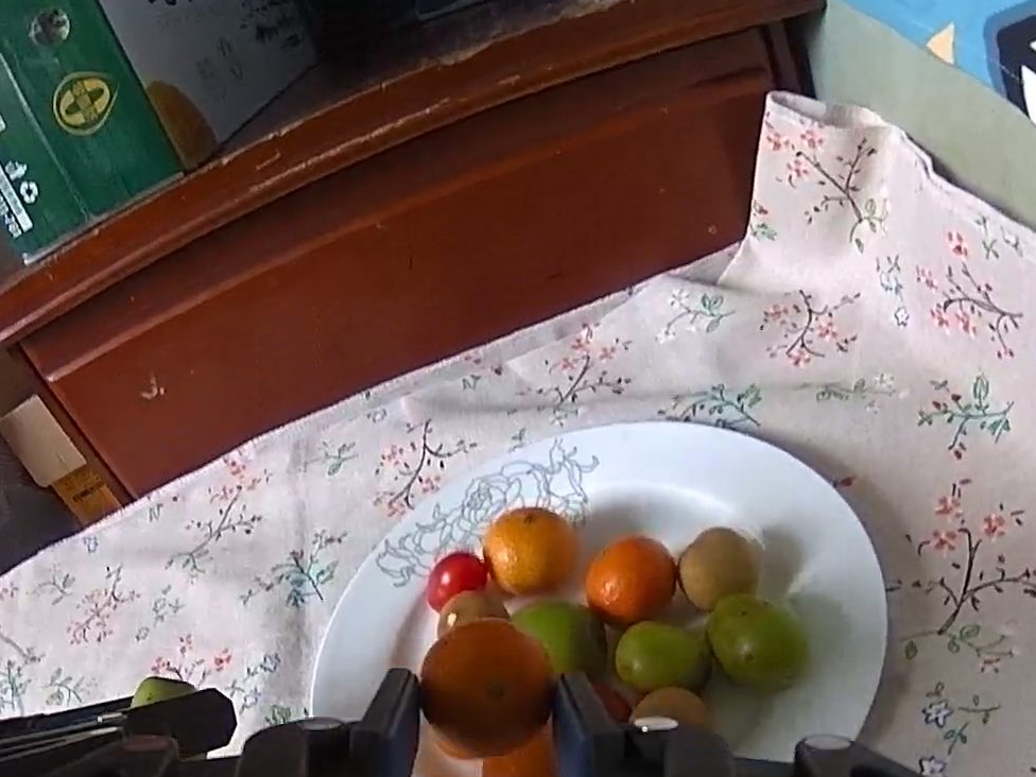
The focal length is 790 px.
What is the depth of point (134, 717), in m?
0.169
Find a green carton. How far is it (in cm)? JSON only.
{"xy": [93, 7], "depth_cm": 26.6}
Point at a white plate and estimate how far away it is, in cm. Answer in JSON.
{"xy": [671, 482], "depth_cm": 30.1}
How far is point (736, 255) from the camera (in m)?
0.384
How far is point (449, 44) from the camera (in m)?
0.340
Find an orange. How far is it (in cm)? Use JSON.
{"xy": [629, 577], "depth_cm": 24.8}
